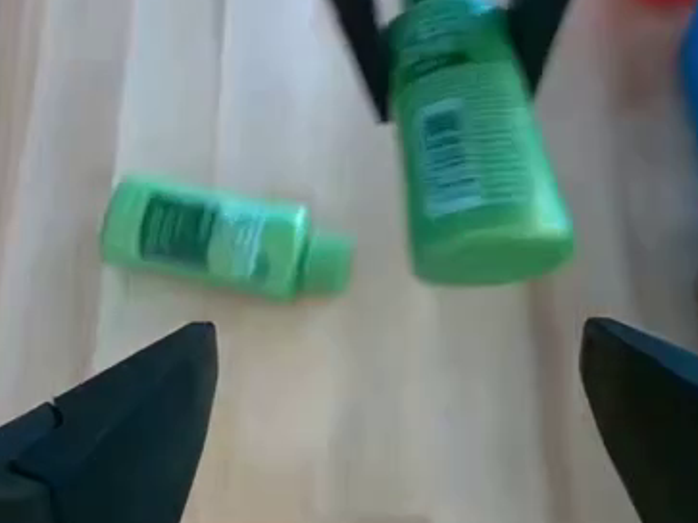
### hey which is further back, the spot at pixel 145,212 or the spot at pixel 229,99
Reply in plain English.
Between the spot at pixel 145,212 and the spot at pixel 229,99, the one lying at greater depth is the spot at pixel 229,99.

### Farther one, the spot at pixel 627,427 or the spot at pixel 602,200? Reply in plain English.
Ranking the spot at pixel 627,427 and the spot at pixel 602,200 by depth, the farther comes out as the spot at pixel 602,200.

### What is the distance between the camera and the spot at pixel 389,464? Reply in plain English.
From where the picture was taken, the spot at pixel 389,464 is about 9.4 inches away.

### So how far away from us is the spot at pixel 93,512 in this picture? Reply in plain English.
Looking through the camera, the spot at pixel 93,512 is about 2.6 inches away.

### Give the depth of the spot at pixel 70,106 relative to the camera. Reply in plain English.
The range from the camera to the spot at pixel 70,106 is 11.5 inches.

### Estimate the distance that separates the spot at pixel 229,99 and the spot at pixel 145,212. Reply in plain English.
In the real scene, the spot at pixel 229,99 and the spot at pixel 145,212 are separated by 2.9 inches, point to point.

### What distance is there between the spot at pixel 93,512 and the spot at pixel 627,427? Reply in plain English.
Measured point to point, the spot at pixel 93,512 and the spot at pixel 627,427 are 2.9 inches apart.

